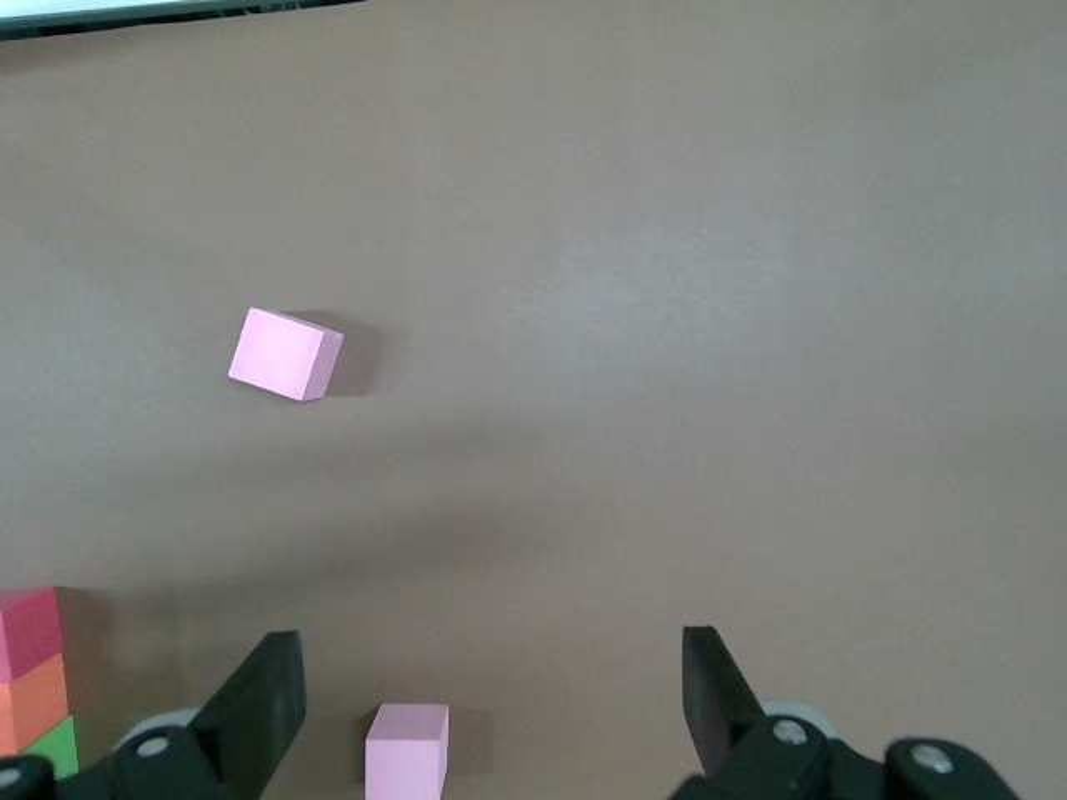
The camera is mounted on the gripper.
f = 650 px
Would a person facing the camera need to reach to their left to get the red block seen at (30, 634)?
no
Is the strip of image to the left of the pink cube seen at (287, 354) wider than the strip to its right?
no
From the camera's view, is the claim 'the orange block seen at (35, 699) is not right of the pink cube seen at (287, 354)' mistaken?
no
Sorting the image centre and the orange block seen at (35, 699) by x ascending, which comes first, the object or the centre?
the object
